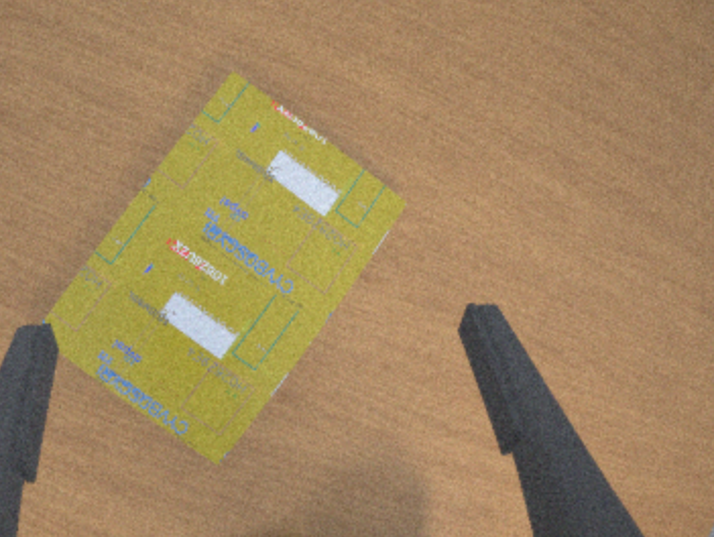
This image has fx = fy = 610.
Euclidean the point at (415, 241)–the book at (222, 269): 6.1 inches
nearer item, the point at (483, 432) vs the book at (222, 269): the book at (222, 269)
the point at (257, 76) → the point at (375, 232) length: 5.9 inches
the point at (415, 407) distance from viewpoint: 18.9 inches
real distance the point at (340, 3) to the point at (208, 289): 10.0 inches
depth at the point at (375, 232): 17.9 inches
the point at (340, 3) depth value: 18.2 inches
